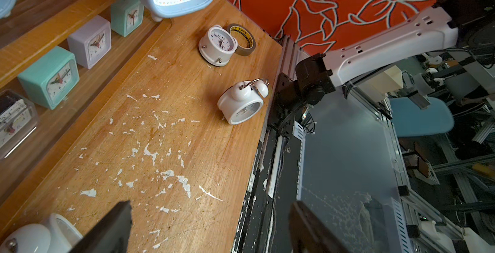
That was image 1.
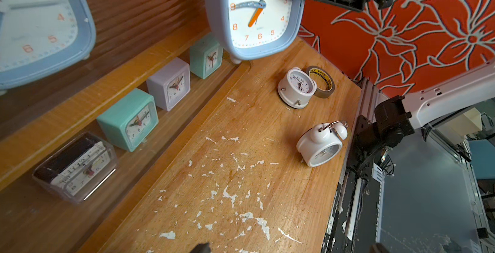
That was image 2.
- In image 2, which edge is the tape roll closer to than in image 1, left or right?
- right
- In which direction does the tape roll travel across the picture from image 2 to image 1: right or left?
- left
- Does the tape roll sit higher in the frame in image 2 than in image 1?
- no
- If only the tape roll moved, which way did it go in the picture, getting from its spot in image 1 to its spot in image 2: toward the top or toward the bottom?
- toward the bottom
